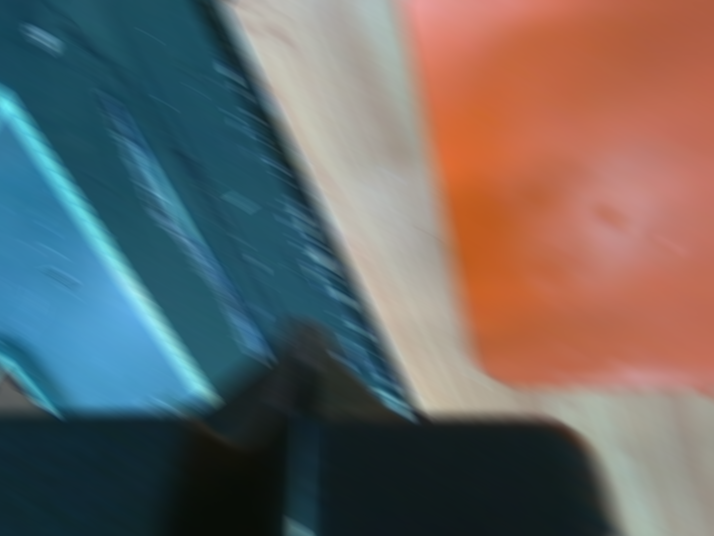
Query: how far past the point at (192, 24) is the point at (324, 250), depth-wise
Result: 0.041 meters
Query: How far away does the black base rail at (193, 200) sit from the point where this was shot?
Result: 0.240 meters
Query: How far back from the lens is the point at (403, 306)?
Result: 0.244 meters
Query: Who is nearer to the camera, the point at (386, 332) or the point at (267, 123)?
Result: the point at (267, 123)
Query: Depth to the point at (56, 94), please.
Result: 0.225 meters
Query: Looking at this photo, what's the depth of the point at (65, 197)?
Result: 0.256 meters
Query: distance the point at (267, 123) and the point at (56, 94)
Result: 0.108 meters
